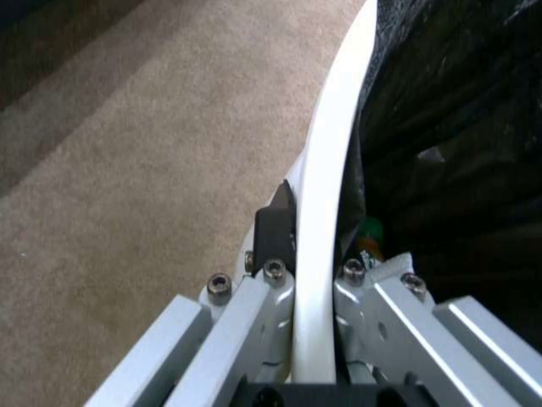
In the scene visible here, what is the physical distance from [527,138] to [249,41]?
2.213 ft

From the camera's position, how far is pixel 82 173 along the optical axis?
48.9 cm

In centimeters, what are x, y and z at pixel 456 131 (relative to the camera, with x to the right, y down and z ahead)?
(13.3, -3.8, 19.6)

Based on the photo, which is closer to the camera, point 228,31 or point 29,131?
point 29,131

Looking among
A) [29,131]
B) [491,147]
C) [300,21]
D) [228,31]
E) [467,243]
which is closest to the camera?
[491,147]

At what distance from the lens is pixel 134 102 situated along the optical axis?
1.903ft

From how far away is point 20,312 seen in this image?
38.5cm

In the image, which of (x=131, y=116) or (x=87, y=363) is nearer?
(x=87, y=363)

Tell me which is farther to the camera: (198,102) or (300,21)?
(300,21)

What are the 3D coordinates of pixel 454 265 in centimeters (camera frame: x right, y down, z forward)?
(14.9, 3.8, 22.3)

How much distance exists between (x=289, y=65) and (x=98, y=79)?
44.9cm

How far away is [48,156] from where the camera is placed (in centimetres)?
48.9

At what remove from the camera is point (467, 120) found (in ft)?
0.619

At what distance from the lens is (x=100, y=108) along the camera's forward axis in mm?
555

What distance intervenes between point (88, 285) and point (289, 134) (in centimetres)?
43.6

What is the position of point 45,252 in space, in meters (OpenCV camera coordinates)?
(-0.346, 0.059, 0.423)

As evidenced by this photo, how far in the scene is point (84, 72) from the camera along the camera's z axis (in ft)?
1.921

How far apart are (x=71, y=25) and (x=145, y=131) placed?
0.979ft

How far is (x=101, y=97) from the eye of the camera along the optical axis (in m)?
0.568

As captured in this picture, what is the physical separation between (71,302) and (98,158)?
202 millimetres

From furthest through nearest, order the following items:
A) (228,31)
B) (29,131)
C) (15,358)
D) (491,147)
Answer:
(228,31) → (29,131) → (15,358) → (491,147)

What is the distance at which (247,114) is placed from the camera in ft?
2.059

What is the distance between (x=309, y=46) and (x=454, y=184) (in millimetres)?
657
